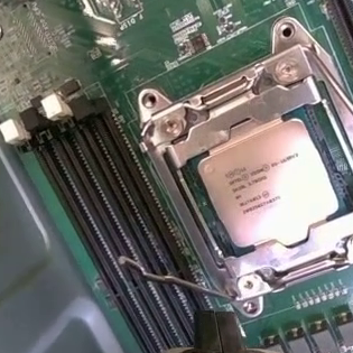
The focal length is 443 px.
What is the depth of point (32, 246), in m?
0.179
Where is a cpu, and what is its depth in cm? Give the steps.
Pixel: (273, 195)
Edges: (243, 136), (296, 241)
Size in the image = sqrt((296 - 243)**2 + (241 - 136)**2) = 118 px
Physical size ~ 4.5 cm
Depth = focal length * physical size / size in the image = 443 * 4.5 / 118 = 16.9 cm
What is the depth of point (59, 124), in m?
0.165
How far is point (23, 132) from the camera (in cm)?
16.9
